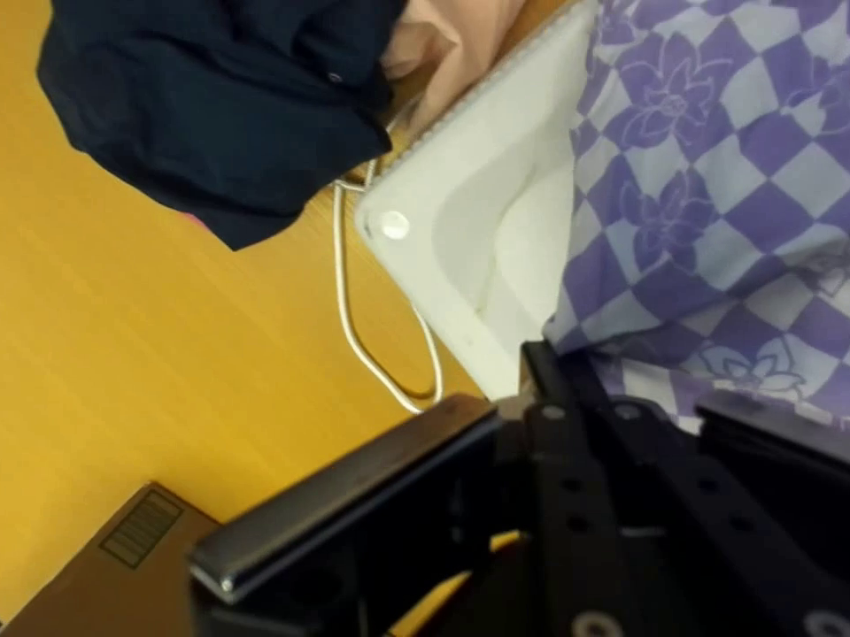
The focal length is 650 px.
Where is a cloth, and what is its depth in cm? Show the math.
Pixel: (219, 98)
Edge pixels: (62, 124), (378, 124)
Size in the image = 378 - 62 = 316 px
True size ~ 17.0 cm
Distance from the camera = focal length * true size / size in the image = 650 * 17.0 / 316 = 35.0 cm
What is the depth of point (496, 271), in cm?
28.7
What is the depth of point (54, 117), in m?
0.494
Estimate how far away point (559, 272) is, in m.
0.281
